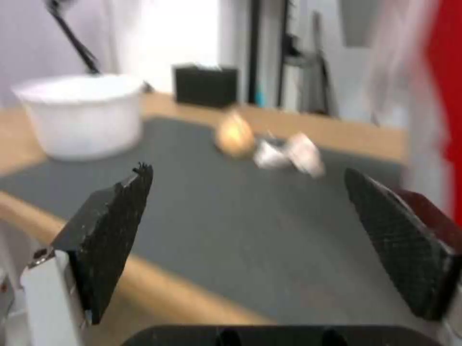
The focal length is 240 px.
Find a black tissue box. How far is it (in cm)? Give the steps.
Location: (201, 85)
Edges: (174, 83), (237, 88)
Apparent size = sqrt((237 - 174)^2 + (88 - 83)^2) = 63 px
Physical size ≈ 21.6 cm
Distance = focal length * physical size / apparent size = 240 * 21.6 / 63 = 82.3 cm
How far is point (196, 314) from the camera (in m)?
0.221
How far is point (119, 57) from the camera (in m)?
1.061
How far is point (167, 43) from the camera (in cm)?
93.7
